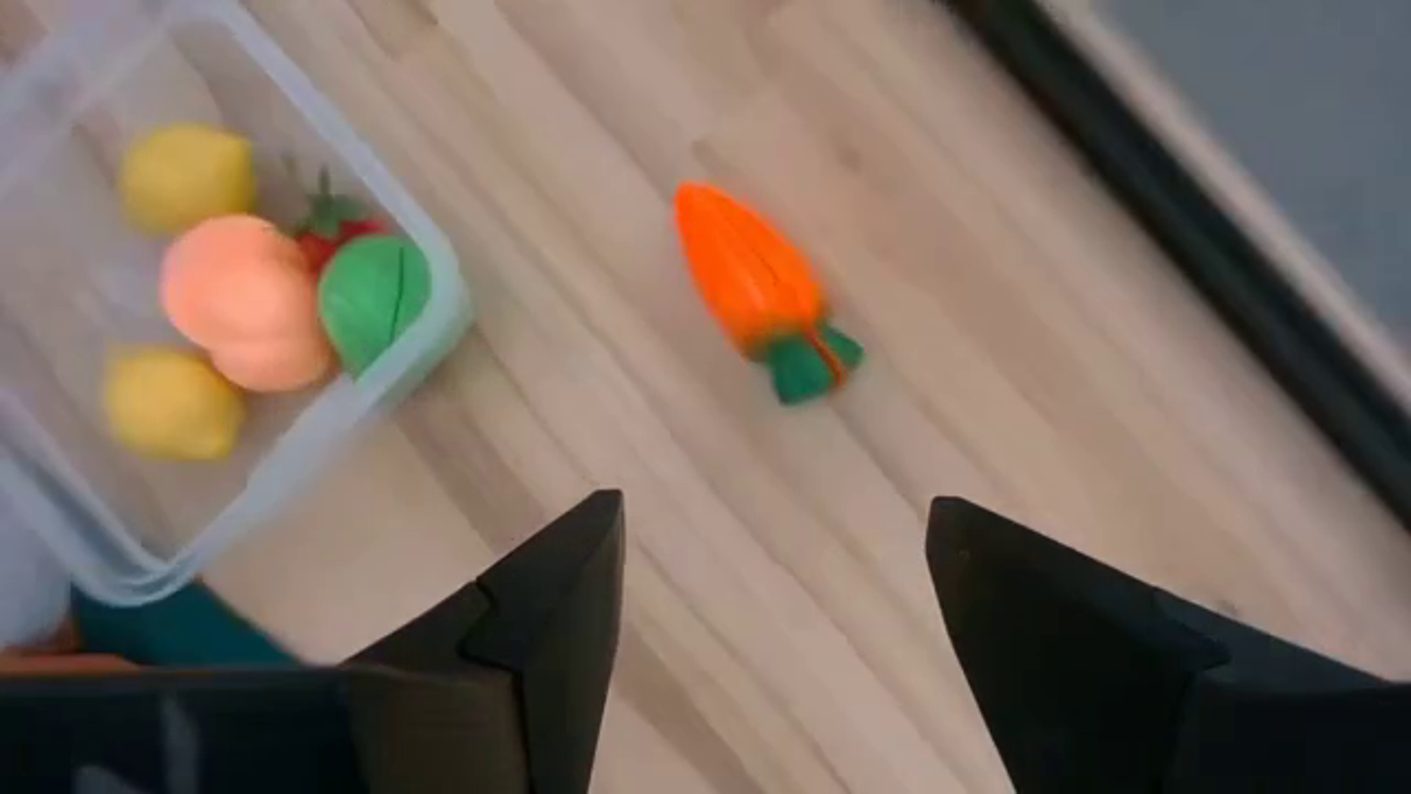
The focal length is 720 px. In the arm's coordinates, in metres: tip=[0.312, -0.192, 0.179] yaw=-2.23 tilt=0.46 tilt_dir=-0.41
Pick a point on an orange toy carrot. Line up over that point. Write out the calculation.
Orange toy carrot: pixel (757, 283)
Spot straight below the gripper: (782, 488)
Offset right in the image ≈ -0.008 m
Offset up in the image ≈ 0.072 m
Image right, in the arm's axes = (cos(yaw), sin(yaw)) = (cos(-2.23), sin(-2.23)) = (-0.612, -0.790)
Image up, in the arm's axes = (-sin(yaw), cos(yaw)) = (0.790, -0.612)
Move = offset right * image right + offset up * image up = -0.008 * (-0.612, -0.790) + 0.072 * (0.790, -0.612) = (0.062, -0.038) m
New position = tip + move = (0.312, -0.192) + (0.062, -0.038) = (0.374, -0.230) m
Length of the move = sqrt(0.062^2 + (-0.038)^2) = 0.073 m
Lined up to begin with (within 0.02 m)? 0.073 >= 0.02, so no
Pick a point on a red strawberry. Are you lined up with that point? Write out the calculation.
Red strawberry: pixel (336, 221)
Spot straight below the gripper: (782, 488)
Offset right in the image ≈ -0.167 m
Offset up in the image ≈ 0.102 m
Image right, in the arm's axes = (cos(yaw), sin(yaw)) = (cos(-2.23), sin(-2.23)) = (-0.612, -0.790)
Image up, in the arm's axes = (-sin(yaw), cos(yaw)) = (0.790, -0.612)
Move = offset right * image right + offset up * image up = -0.167 * (-0.612, -0.790) + 0.102 * (0.790, -0.612) = (0.183, 0.070) m
New position = tip + move = (0.312, -0.192) + (0.183, 0.070) = (0.495, -0.122) m
Length of the move = sqrt(0.183^2 + 0.070^2) = 0.196 m
Lined up (within 0.02 m)? 0.196 >= 0.02, so no
